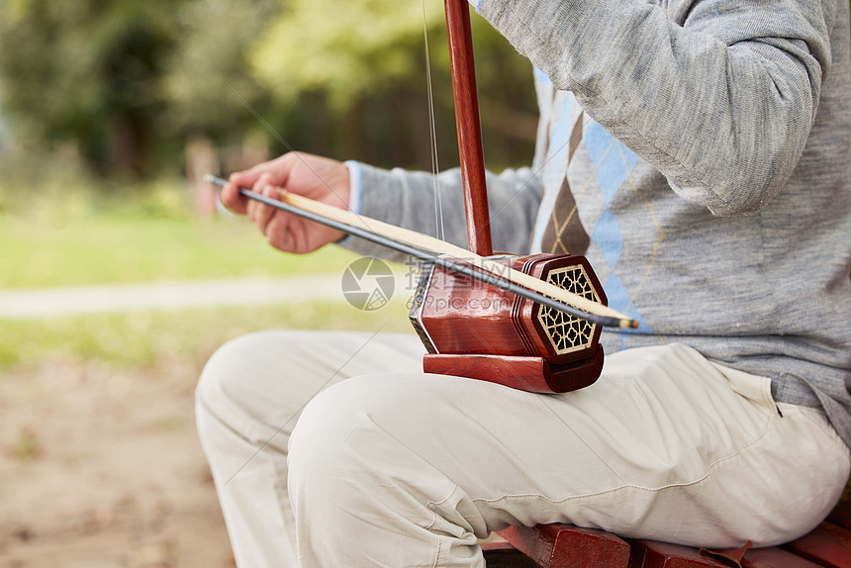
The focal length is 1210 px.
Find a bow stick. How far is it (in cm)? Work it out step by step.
Pixel: (432, 254)
Opposite edges: (207, 174), (637, 323)
Apparent span = √((637 − 207)² + (323 − 174)²) = 455 px
Physical span ≈ 56.0 cm
Depth = focal length × physical span / apparent span = 1210 × 56.0 / 455 = 148.9 cm
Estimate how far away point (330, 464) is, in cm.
146.0
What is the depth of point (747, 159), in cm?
150.0
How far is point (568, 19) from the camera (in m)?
1.465
